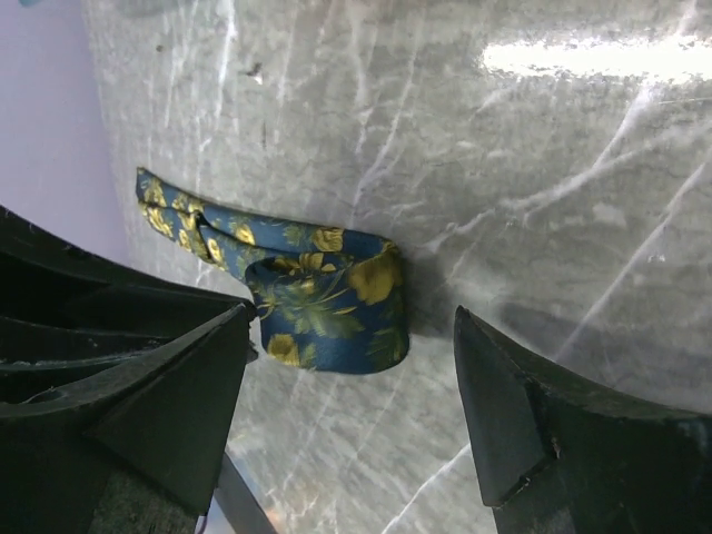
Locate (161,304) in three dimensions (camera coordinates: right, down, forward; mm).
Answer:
(-92, 18, 199)

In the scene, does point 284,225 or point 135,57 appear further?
point 135,57

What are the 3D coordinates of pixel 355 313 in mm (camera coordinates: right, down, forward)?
(-3, 18, 160)

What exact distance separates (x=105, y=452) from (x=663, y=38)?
13.9 centimetres

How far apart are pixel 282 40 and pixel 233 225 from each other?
0.128m

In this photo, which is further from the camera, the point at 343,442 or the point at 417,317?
the point at 343,442

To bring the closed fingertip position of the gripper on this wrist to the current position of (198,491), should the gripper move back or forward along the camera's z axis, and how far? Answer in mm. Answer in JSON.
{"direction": "back", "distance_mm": 43}

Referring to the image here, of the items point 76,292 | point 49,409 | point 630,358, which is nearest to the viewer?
point 49,409

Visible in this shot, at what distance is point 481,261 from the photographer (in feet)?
0.505

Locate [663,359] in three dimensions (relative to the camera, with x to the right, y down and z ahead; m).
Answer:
(0.079, 0.025, 0.114)

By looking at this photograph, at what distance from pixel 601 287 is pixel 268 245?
7.49 inches

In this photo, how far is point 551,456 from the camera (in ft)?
0.229

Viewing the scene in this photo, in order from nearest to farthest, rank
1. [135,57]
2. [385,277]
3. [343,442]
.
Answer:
[385,277] < [343,442] < [135,57]

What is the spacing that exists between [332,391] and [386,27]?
0.196 metres

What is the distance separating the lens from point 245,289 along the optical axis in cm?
33.7

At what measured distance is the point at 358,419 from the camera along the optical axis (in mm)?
247

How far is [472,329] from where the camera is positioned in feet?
0.404

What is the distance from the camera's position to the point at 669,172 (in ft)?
0.340

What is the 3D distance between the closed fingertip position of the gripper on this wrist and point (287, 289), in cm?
3.3

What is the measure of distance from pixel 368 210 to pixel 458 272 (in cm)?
5.4

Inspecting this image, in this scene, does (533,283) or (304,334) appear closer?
(533,283)

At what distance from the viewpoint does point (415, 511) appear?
0.732 feet

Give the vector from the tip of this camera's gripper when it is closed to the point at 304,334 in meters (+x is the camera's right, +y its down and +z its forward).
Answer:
(-0.018, 0.009, 0.022)

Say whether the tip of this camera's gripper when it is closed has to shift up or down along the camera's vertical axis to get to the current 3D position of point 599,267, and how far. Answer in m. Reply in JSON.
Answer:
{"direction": "up", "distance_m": 0.018}

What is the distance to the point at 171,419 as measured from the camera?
92mm

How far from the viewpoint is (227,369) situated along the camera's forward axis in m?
0.126

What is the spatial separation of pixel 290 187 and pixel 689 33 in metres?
0.188
